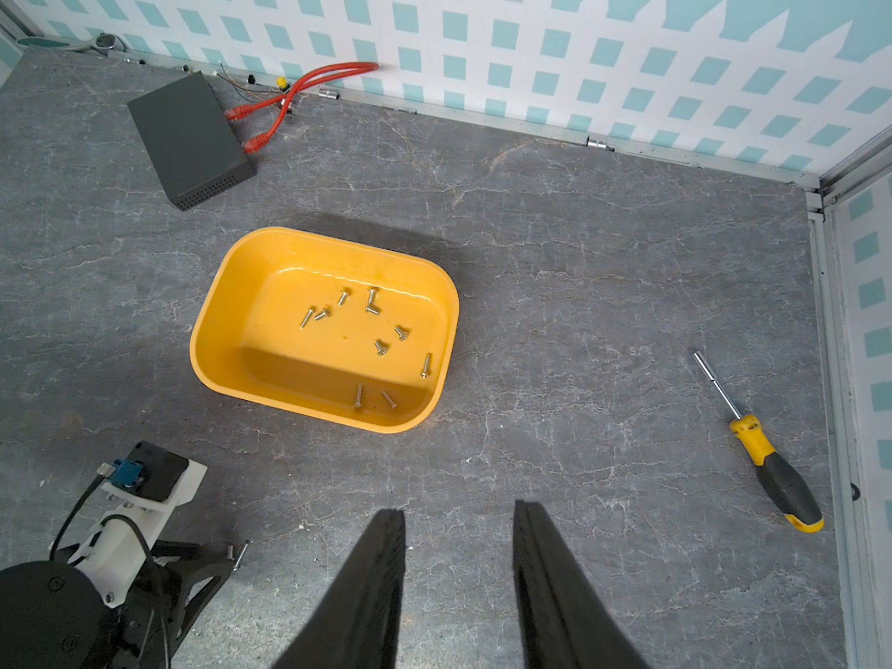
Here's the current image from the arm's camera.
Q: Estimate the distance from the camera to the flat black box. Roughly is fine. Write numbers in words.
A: forty-seven centimetres
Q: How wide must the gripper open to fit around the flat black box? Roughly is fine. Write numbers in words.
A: ten centimetres
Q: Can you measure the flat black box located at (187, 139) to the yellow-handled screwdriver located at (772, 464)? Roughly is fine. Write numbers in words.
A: seventy-four centimetres
